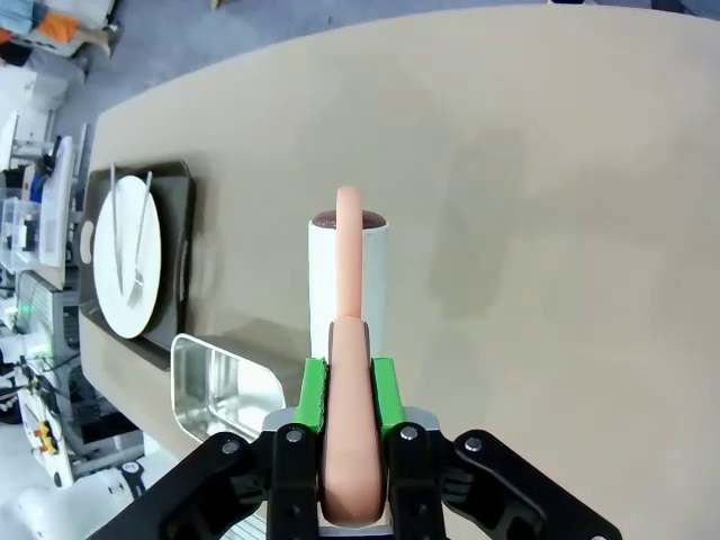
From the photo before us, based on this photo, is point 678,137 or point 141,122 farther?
point 141,122

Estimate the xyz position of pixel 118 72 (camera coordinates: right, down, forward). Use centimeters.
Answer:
(-196.4, -165.3, 259.3)

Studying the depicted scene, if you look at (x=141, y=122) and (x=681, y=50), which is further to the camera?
(x=141, y=122)

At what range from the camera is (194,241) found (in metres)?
0.50

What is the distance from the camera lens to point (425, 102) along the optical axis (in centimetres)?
33.0

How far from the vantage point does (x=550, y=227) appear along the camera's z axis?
0.28 meters

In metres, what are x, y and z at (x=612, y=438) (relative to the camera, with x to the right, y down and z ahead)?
(0.193, 0.124, 0.255)

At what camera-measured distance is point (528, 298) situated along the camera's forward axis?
0.29 metres

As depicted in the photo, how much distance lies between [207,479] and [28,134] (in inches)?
208.81

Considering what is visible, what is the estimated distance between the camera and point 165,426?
0.57 m

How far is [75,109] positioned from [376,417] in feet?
14.93

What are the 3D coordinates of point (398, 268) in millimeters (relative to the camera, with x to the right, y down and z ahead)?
(32, -7, 349)

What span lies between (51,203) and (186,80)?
1.47 metres

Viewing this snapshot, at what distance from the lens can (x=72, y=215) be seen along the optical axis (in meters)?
1.39

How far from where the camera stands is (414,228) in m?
0.34

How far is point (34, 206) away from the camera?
1553mm

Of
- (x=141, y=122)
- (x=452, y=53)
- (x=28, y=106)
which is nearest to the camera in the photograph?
(x=452, y=53)

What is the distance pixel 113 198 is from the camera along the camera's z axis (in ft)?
1.93

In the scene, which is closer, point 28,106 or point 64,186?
point 64,186

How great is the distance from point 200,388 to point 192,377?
2.1 cm

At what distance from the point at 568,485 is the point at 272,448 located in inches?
11.09

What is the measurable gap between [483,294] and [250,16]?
2.07 metres

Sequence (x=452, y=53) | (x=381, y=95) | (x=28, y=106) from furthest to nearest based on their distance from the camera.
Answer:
(x=28, y=106) → (x=381, y=95) → (x=452, y=53)
